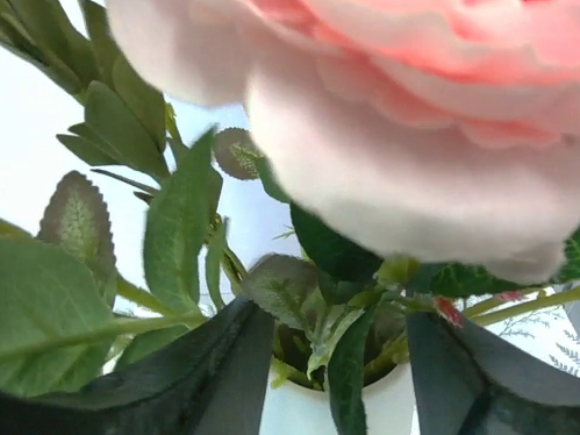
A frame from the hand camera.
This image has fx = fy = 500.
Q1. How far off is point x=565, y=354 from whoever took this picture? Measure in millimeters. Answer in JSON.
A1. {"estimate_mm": 441}

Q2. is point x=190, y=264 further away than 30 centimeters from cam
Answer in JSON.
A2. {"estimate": false}

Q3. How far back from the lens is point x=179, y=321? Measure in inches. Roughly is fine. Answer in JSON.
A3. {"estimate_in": 5}

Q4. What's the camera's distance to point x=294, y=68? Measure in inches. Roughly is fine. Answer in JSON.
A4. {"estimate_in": 3}

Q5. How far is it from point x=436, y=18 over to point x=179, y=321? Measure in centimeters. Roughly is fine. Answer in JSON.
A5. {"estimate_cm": 10}

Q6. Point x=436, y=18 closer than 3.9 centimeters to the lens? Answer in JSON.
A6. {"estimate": false}

